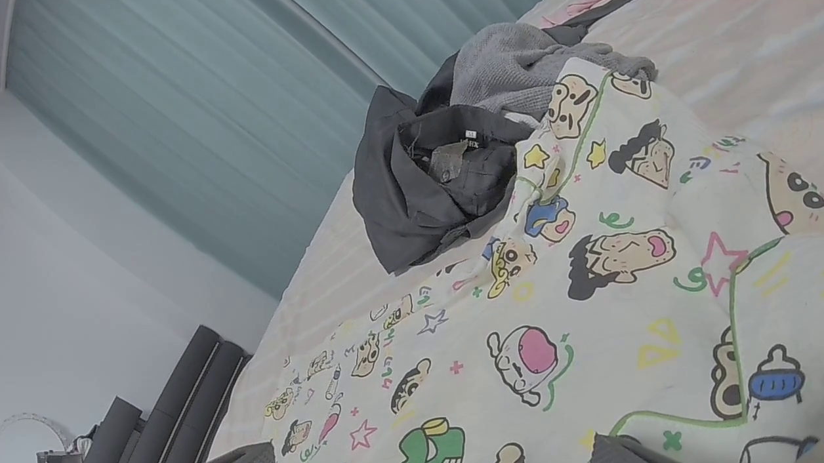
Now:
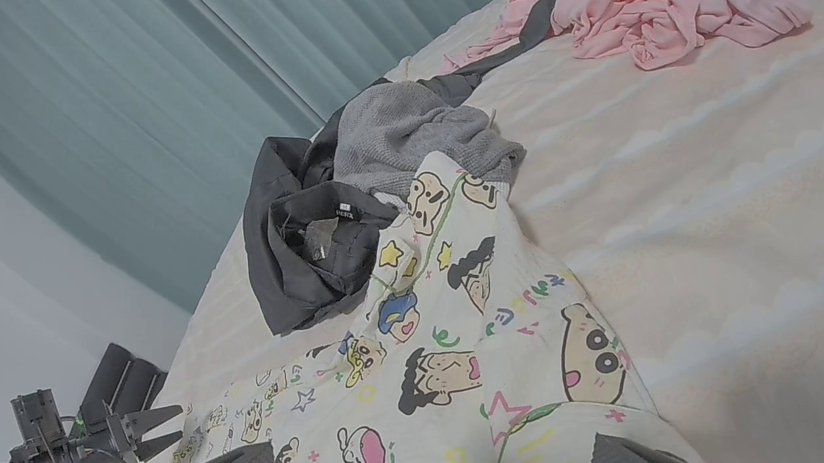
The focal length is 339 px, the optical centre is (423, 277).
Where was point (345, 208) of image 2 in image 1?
[471, 136]
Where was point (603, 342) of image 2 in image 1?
[803, 184]
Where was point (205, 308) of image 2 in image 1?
[302, 276]
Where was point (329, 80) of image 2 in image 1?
[417, 68]
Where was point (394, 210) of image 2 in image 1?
[527, 129]
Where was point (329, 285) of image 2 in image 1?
[459, 205]
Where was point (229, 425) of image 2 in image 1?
[335, 366]
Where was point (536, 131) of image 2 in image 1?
[665, 52]
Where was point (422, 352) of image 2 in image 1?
[590, 238]
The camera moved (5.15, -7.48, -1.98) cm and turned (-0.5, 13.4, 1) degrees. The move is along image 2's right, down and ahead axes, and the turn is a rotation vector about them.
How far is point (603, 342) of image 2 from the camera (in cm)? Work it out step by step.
Match in image 1: (803, 184)
Lens distortion: too large to triangulate
Depth: about 15.0 cm
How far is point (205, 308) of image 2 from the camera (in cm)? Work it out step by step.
Match in image 1: (302, 276)
Lens distortion: too large to triangulate
Depth: about 75.2 cm
